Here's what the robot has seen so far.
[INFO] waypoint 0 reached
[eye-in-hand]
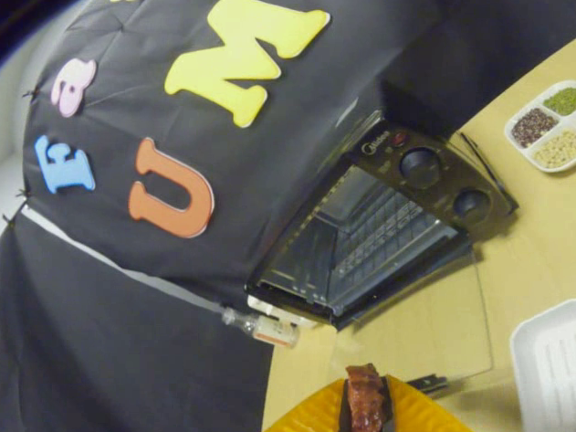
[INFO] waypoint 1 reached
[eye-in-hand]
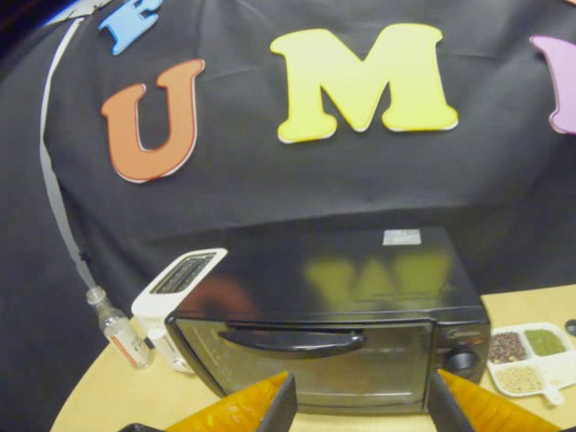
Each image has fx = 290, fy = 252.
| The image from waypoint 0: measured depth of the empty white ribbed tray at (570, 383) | 0.096 meters |
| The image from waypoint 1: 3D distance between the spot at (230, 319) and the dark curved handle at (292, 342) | 0.074 meters |
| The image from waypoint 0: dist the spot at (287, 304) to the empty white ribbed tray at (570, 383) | 0.387 meters |
